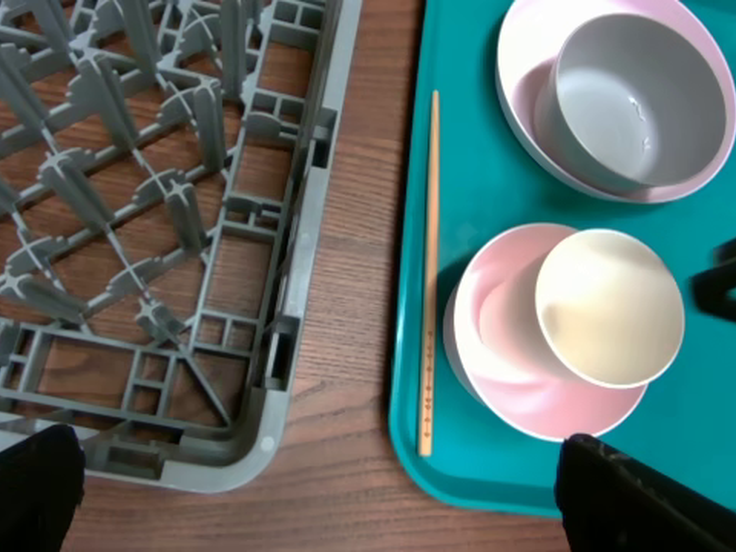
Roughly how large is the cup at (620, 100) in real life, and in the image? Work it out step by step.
True span ≈ 12.2 cm
Edge pixels: (553, 67), (727, 154)
Apparent span = √((727 − 553)² + (154 − 67)²) = 195 px
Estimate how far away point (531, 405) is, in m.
0.27
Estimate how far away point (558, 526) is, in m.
0.30
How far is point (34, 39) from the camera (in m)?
0.29
